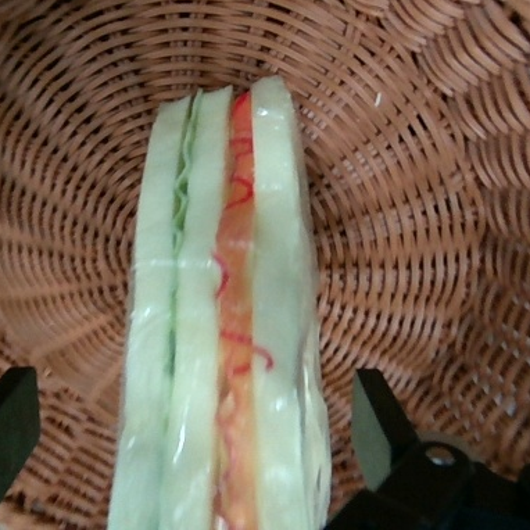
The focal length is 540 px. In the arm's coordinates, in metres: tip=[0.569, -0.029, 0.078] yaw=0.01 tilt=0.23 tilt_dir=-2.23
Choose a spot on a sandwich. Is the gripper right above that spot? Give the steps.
Sandwich: pixel (224, 337)
Going straight down, the gripper lands at: (199, 376)
Gap right in the image ≈ 0.010 m
Gap up in the image ≈ 0.024 m
Image right, in the arm's axes = (cos(yaw), sin(yaw)) = (cos(0.01), sin(0.01)) = (1.000, 0.010)
Image up, in the arm's axes = (-sin(yaw), cos(yaw)) = (-0.010, 1.000)
Move = gap right × image right + gap up × image up = 0.010 × (1.000, 0.010) + 0.024 × (-0.010, 1.000) = (0.010, 0.024) m
New position = tip + move = (0.569, -0.029) + (0.010, 0.024) = (0.579, -0.005) m
Length of the move = √(0.010² + 0.024²) = 0.026 m
Lined up (within 0.02 m)? 0.026 ≥ 0.02, so no
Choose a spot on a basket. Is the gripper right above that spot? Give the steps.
Basket: pixel (458, 142)
Going straight down, the gripper lands at: (199, 376)
Gap right in the image ≈ 0.083 m
Gap up in the image ≈ 0.060 m
Image right, in the arm's axes = (cos(yaw), sin(yaw)) = (cos(0.01), sin(0.01)) = (1.000, 0.010)
Image up, in the arm's axes = (-sin(yaw), cos(yaw)) = (-0.010, 1.000)
Move = gap right × image right + gap up × image up = 0.083 × (1.000, 0.010) + 0.060 × (-0.010, 1.000) = (0.082, 0.061) m
New position = tip + move = (0.569, -0.029) + (0.082, 0.061) = (0.651, 0.032) m
Length of the move = √(0.082² + 0.061²) = 0.102 m
Lined up (within 0.02 m)? 0.102 ≥ 0.02, so no
